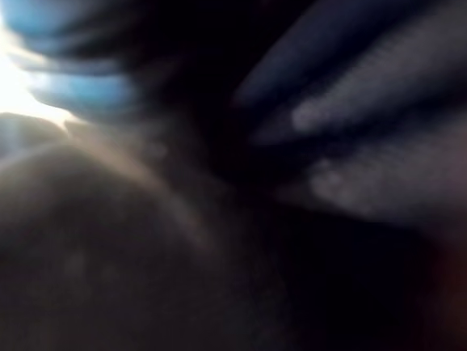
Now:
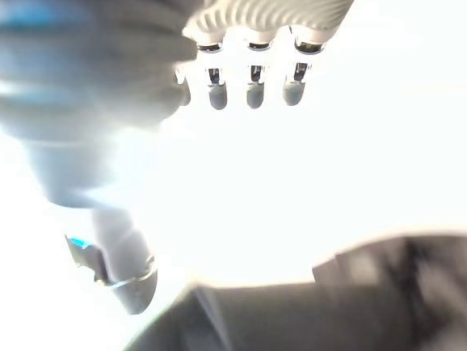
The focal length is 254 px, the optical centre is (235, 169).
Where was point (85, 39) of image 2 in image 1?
moved
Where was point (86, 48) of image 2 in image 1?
moved
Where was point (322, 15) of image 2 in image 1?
moved
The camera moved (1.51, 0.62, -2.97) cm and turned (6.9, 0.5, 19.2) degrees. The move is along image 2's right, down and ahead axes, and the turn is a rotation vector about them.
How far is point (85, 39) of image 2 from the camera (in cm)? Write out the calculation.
Same point in image 1: it moved, so can't triangulate
Depth by eye ≈ 4.8 cm
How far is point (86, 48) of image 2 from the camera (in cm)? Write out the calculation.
Same point in image 1: it moved, so can't triangulate
Depth by eye ≈ 4.9 cm
